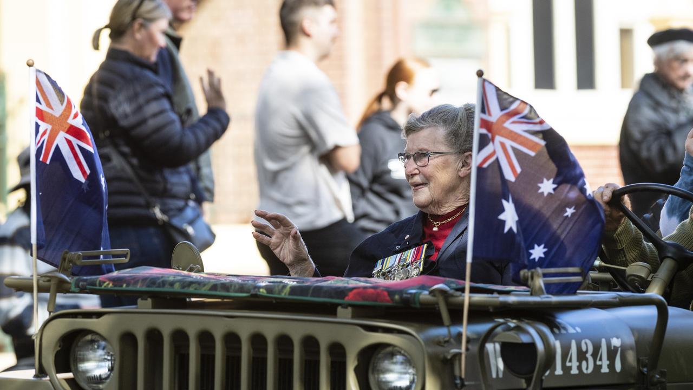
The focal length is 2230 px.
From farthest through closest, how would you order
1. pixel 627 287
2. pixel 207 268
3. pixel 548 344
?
pixel 207 268 → pixel 627 287 → pixel 548 344

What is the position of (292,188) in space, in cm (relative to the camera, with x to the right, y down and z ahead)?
(-38, -5, 1572)

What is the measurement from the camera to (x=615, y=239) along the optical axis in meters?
8.59

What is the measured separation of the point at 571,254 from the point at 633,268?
4.65 feet

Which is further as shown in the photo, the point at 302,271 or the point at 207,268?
the point at 207,268

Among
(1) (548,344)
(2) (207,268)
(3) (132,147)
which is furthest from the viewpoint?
(2) (207,268)

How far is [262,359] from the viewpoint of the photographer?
6738 mm

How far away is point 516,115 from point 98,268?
8.16 feet

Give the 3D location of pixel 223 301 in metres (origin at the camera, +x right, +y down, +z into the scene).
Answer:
(-0.42, 0.36, 7.54)

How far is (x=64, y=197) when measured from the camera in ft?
27.7

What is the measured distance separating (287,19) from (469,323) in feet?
32.7

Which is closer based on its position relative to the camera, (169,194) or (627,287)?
(627,287)

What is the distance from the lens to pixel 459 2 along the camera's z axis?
26641mm

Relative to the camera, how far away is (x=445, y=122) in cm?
887

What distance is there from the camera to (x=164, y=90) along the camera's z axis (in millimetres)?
15133

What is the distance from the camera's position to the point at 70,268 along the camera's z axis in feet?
25.7

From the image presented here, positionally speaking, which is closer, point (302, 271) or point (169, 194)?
point (302, 271)

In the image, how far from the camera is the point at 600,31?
2697 centimetres

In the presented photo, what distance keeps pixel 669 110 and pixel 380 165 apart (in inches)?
104

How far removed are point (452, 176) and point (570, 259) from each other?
2187 millimetres

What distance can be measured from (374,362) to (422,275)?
19.8 inches

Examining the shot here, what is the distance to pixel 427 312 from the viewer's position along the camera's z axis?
6.61 meters

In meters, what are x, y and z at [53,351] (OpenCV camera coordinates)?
(-0.94, 0.50, 7.16)
